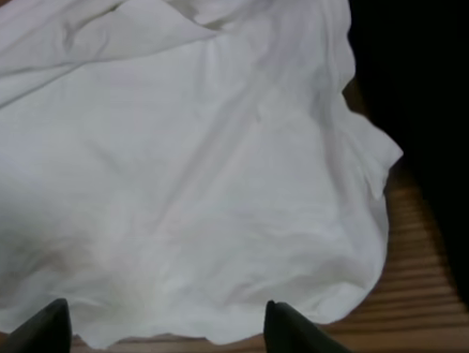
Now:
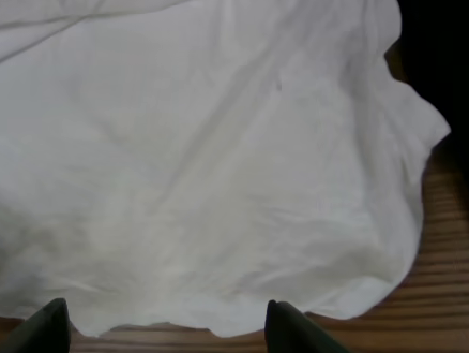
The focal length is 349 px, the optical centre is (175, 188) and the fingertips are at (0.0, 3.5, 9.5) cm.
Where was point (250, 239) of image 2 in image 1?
[238, 253]
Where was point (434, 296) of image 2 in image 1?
[405, 299]
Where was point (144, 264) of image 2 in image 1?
[144, 279]
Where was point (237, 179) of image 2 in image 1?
[225, 199]
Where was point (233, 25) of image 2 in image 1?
[217, 66]
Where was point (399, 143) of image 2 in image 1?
[361, 165]
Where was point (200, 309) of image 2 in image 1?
[197, 319]
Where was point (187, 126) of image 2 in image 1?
[180, 153]
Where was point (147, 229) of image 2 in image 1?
[146, 246]
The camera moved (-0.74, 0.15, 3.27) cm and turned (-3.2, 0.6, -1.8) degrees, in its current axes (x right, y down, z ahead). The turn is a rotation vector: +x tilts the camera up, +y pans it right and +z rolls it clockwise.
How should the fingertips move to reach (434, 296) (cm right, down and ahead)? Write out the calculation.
In image 1: (405, 299)
Lens distortion: small
Without the rotation = (405, 299) rotated by (3.2, -0.6, 1.8) degrees = (393, 284)
Parallax in x = 393 - 434 = -41 px
Pixels from centre = 393 - 175 = 218 px
Depth = (focal length × move right - pixels from centre × move ahead) / parallax = (349 × (-0.74) - 218 × 3.27) / (-41) = (-258.26 - 712.86) / (-41) = -971.12 / (-41) = 23.7 cm
Right of the camera ≈ 17.9 cm
Down from the camera ≈ 7.4 cm
From the fingertips = (right, down, depth) - fingertips = (17.9, 7.4, 23.7) - (0.0, 3.5, 9.5) = (17.9, 3.9, 14.2) cm
Between the fingers? no
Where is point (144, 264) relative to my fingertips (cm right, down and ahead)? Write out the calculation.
In image 1: (144, 279)
Lens distortion: small
Without the rotation = (144, 279) rotated by (3.2, -0.6, 1.8) degrees = (138, 257)
Parallax in y = 257 - 264 = -7 px, too small to triangulate
Depth by eye ≈ 30.5 cm
Right of the camera = (x - centre x) × depth / focal length = (144 - 175) × 30.5 / 349 = -2.7 cm
Down from the camera = (y - centre y) × depth / focal length = (264 - 188) × 30.5 / 349 = 6.6 cm
From the fingertips = (right, down, depth) - fingertips = (-2.7, 6.6, 30.5) - (0.0, 3.5, 9.5) = (-2.7, 3.1, 21.0) cm
Between the fingers? no
